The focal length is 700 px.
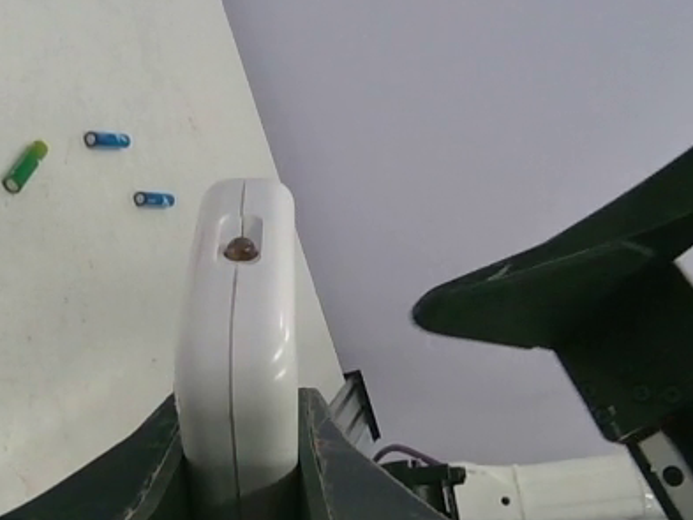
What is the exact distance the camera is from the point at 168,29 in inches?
25.09

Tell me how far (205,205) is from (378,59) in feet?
2.356

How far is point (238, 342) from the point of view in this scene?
0.293ft

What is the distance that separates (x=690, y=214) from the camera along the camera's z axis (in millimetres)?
208

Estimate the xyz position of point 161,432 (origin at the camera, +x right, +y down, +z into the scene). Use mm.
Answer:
(-29, 27, 107)

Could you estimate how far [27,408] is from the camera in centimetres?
34.0

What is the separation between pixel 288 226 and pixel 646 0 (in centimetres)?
72.8

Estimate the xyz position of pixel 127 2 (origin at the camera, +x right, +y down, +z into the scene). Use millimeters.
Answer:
(-182, -213, 575)

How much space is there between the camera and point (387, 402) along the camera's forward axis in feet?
2.844

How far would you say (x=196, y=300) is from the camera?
9.4cm

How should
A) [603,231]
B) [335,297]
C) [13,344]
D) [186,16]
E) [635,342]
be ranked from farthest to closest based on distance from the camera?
[335,297] > [186,16] > [13,344] > [635,342] > [603,231]

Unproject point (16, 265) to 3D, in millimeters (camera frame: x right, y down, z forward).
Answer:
(-180, 2, 363)

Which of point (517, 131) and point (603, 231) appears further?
point (517, 131)

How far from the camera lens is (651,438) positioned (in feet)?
0.748

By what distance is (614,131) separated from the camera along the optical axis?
29.77 inches

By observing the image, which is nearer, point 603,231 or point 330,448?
point 330,448

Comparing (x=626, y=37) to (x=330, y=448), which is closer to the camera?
(x=330, y=448)

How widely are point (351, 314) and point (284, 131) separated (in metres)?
0.234

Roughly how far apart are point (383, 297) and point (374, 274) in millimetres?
30

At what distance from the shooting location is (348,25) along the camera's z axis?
0.800 m

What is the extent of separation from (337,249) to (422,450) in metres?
0.274

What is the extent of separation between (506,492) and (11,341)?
1.198 feet

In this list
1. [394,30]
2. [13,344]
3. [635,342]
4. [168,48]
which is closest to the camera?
[635,342]
